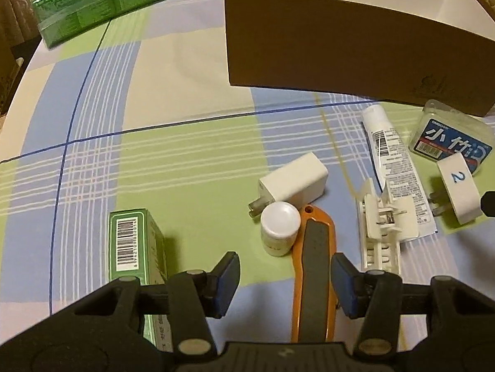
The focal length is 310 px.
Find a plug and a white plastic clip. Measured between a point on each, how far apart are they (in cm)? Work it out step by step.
Plug: at (299, 182), depth: about 22.5 cm
White plastic clip: at (386, 221), depth: about 21.4 cm
Gap in the image plane: about 6.9 cm
Depth gap = 22.5 - 21.4 = 1.1 cm
Total distance = sqrt(gap in the image plane^2 + depth gap^2) = sqrt(6.9^2 + 1.1^2) = 7.0 cm
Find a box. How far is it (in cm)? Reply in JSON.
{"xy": [405, 31], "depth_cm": 23.4}
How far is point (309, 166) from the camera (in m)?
0.231
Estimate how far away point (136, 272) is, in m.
0.161
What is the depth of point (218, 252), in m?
0.228
